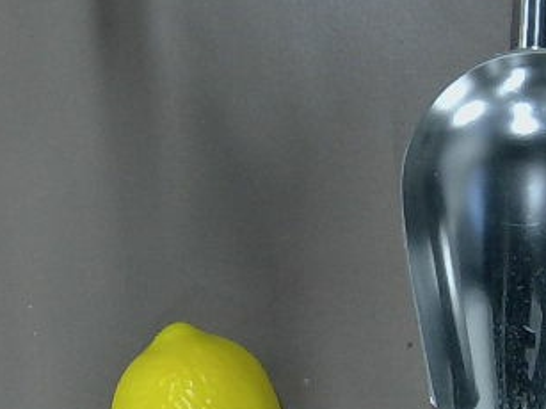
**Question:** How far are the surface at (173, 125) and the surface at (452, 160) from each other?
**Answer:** Approx. 127 millimeters.

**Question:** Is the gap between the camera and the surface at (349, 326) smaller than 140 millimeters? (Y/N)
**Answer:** N.

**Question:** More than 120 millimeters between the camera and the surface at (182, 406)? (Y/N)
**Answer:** Y.

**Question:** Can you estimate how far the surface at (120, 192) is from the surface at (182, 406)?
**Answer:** Approx. 114 millimeters.

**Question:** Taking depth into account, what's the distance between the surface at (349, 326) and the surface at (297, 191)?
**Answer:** Approx. 62 millimeters.

